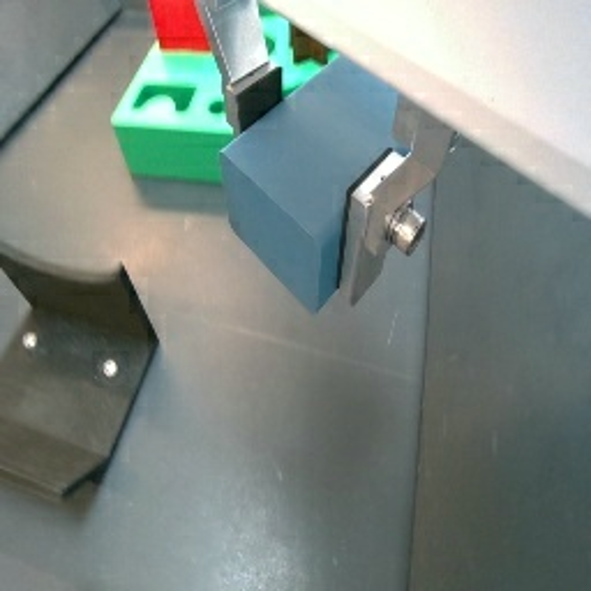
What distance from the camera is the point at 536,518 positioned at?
17.0 cm

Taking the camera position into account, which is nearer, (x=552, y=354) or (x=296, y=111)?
(x=296, y=111)

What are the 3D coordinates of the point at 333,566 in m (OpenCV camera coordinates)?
(0.027, 0.124, 0.217)

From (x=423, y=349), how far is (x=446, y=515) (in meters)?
0.10

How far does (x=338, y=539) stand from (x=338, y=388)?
0.252ft

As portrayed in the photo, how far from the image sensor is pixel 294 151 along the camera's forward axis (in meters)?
0.13

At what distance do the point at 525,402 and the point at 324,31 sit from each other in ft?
0.63

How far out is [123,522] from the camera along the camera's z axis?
23.4cm

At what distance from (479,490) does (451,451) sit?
2.5 centimetres

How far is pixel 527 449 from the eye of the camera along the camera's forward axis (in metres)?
0.19

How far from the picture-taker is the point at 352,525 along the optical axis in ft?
0.74

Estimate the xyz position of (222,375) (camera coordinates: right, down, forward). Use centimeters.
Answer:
(-5.1, 4.6, 27.8)

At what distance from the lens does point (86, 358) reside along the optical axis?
282mm

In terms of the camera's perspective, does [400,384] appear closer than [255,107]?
No

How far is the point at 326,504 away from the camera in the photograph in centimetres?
23.3

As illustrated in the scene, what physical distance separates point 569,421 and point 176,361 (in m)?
0.25

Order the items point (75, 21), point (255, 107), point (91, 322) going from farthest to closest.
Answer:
point (75, 21) > point (91, 322) > point (255, 107)

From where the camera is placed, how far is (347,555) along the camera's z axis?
0.22 meters

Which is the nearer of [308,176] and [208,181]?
[308,176]

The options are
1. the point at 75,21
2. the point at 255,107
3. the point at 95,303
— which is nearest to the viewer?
the point at 255,107

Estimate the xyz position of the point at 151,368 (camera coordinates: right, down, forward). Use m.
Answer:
(-0.109, 0.043, 0.284)

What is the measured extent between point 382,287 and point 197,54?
11.27 inches

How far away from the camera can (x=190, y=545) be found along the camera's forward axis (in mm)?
226
